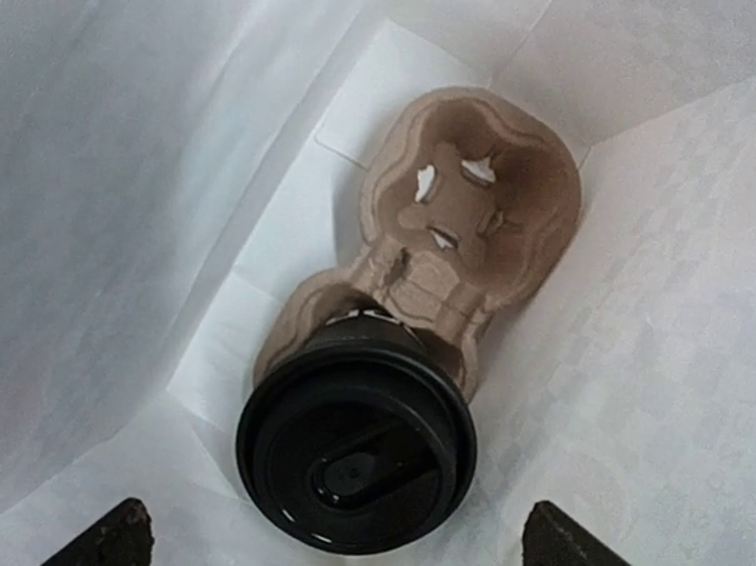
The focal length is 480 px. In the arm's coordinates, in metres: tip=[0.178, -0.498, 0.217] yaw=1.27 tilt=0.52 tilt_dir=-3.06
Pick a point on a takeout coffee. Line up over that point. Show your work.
Takeout coffee: at (356, 449)
Going straight down, the gripper lands at: (382, 439)
Offset right in the picture: about -0.010 m
Offset up in the picture: about -0.004 m
Picture right, in the arm's axes = (cos(yaw), sin(yaw)) = (cos(1.27), sin(1.27)) = (0.296, 0.955)
Picture up, in the arm's axes = (-sin(yaw), cos(yaw)) = (-0.955, 0.296)
Move = offset right * picture right + offset up * picture up = -0.010 * (0.296, 0.955) + (-0.004) * (-0.955, 0.296) = (0.001, -0.011) m
Target = tip + move = (0.178, -0.498) + (0.001, -0.011) = (0.179, -0.509) m
Length of the move = sqrt(0.001^2 + (-0.011)^2) = 0.011 m
Lined up already (within 0.02 m)? 0.011 < 0.02, so yes
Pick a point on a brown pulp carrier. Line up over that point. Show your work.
Brown pulp carrier: at (478, 213)
Going straight down, the gripper lands at: (382, 439)
Offset right in the picture: about 0.043 m
Offset up in the picture: about 0.102 m
Picture right, in the arm's axes = (cos(yaw), sin(yaw)) = (cos(1.27), sin(1.27)) = (0.296, 0.955)
Picture up, in the arm's axes = (-sin(yaw), cos(yaw)) = (-0.955, 0.296)
Move = offset right * picture right + offset up * picture up = 0.043 * (0.296, 0.955) + 0.102 * (-0.955, 0.296) = (-0.085, 0.071) m
Target = tip + move = (0.178, -0.498) + (-0.085, 0.071) = (0.093, -0.427) m
Length of the move = sqrt((-0.085)^2 + 0.071^2) = 0.111 m
Lined up already (within 0.02 m)? 0.111 >= 0.02, so no
